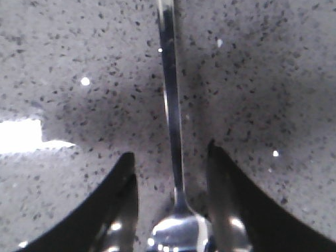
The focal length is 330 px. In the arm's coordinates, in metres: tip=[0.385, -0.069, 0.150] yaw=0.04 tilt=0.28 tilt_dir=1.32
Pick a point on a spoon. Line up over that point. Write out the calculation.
Spoon: at (170, 100)
Spot straight below the gripper: (167, 145)
Offset right in the image ≈ 0.002 m
Offset up in the image ≈ 0.022 m
Image right, in the arm's axes = (cos(yaw), sin(yaw)) = (cos(0.04), sin(0.04)) = (0.999, 0.040)
Image up, in the arm's axes = (-sin(yaw), cos(yaw)) = (-0.040, 0.999)
Move = offset right · image right + offset up · image up = 0.002 · (0.999, 0.040) + 0.022 · (-0.040, 0.999) = (0.001, 0.022) m
Target = tip + move = (0.385, -0.069) + (0.001, 0.022) = (0.386, -0.047) m
Length of the move = √(0.001² + 0.022²) = 0.022 m
Lined up before moving (within 0.02 m)? 0.022 ≥ 0.02, so no
